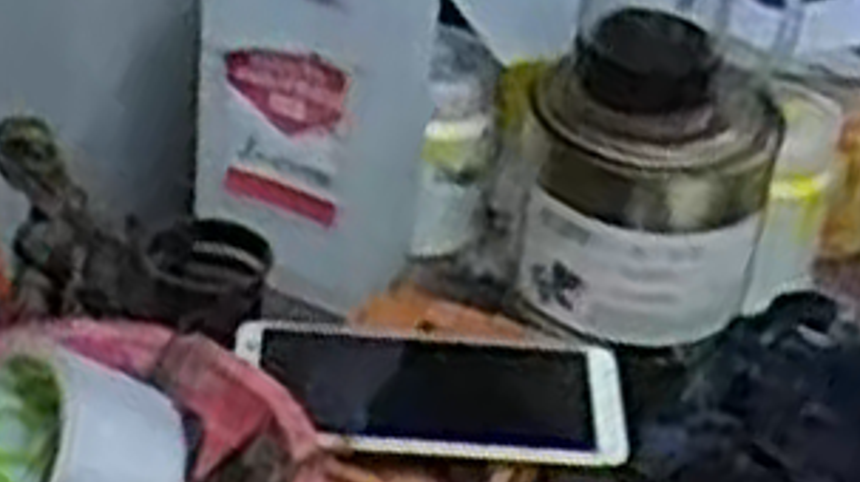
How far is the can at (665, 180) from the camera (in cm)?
88.0
